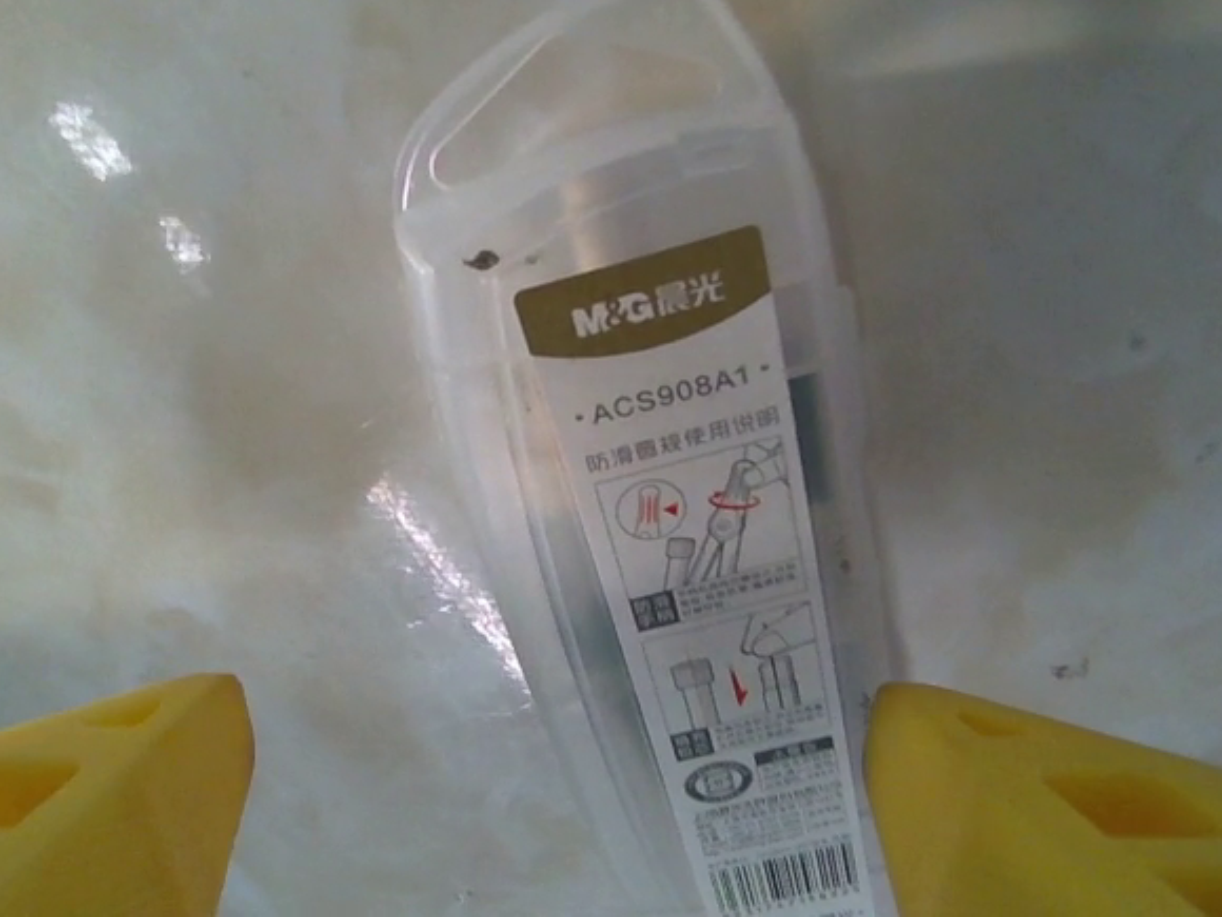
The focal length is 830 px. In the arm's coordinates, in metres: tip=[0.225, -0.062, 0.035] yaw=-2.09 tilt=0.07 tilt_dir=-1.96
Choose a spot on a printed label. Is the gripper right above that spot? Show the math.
Printed label: at (671, 538)
Where the gripper would land: (545, 582)
Error right in the picture ≈ 0.013 m
Error up in the picture ≈ 0.019 m
Picture right, in the arm's axes = (cos(yaw), sin(yaw)) = (cos(-2.09), sin(-2.09)) = (-0.496, -0.868)
Picture up, in the arm's axes = (-sin(yaw), cos(yaw)) = (0.868, -0.496)
Move = error right × picture right + error up × picture up = 0.013 × (-0.496, -0.868) + 0.019 × (0.868, -0.496) = (0.010, -0.021) m
Target = tip + move = (0.225, -0.062) + (0.010, -0.021) = (0.235, -0.083) m
Length of the move = √(0.010² + (-0.021)²) = 0.023 m
Lined up (within 0.02 m)? 0.023 ≥ 0.02, so no
